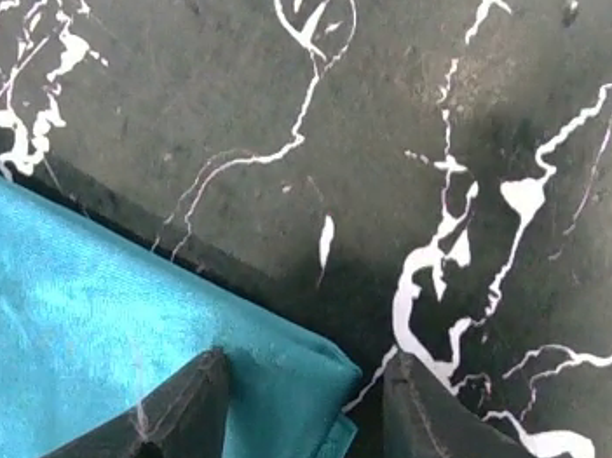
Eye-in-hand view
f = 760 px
Query: What's the camera depth reading for the spot at 302,178? [m]
Result: approx. 0.152 meters
Query: How far does the spot at 121,87 lie from the point of view of this shot? [m]
Result: approx. 0.161 meters
Query: what depth is the spot at 394,399 at
[m]
Result: approx. 0.122 meters
Query: How far is the spot at 72,312 to the spot at 394,399? [m]
Result: approx. 0.080 meters
